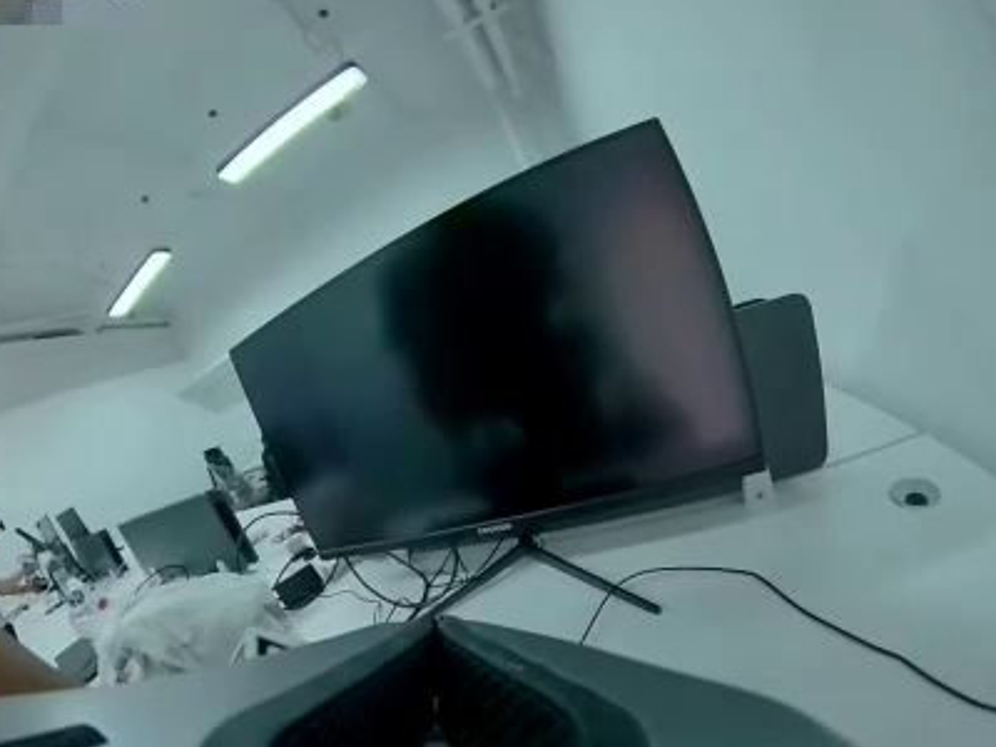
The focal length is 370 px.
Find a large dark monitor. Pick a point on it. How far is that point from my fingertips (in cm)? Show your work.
Where the fingertips would meet: pixel (421, 606), depth: about 10.7 cm
Large dark monitor: pixel (504, 352), depth: about 38.9 cm
Ahead = object depth - fingertip depth = 38.9 - 10.7 = 28.2 cm
Right of the fingertips: about 7.0 cm
Down from the fingertips: about -13.5 cm
Distance = sqrt(ahead^2 + right^2 + down^2) = sqrt(28.2^2 + 7.0^2 + (-13.5)^2) = 32.0 cm
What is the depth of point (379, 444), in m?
0.477
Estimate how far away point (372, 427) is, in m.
0.472
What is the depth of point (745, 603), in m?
0.307
